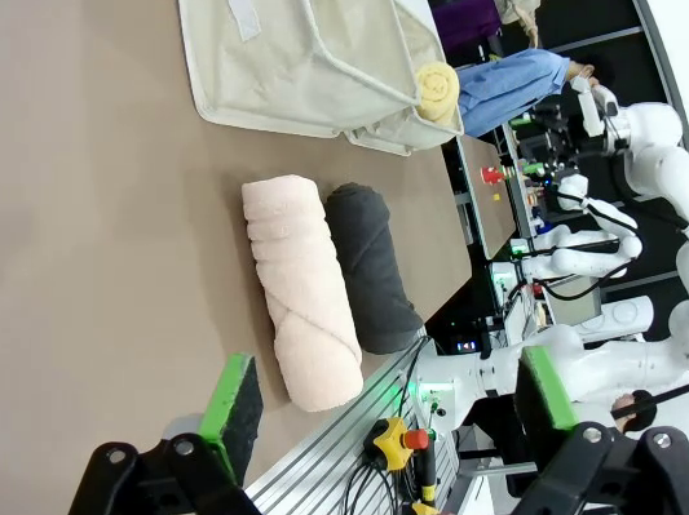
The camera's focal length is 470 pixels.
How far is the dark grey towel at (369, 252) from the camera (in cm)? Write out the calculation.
Actual span: about 20.5 cm
Edges: (351, 184), (395, 350)
Apparent span = sqrt((395 - 351)^2 + (350 - 184)^2) = 172 px
Distance = focal length * actual span / apparent span = 470 * 20.5 / 172 = 56.0 cm
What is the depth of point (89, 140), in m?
0.286
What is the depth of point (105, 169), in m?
0.296
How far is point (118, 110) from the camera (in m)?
0.315
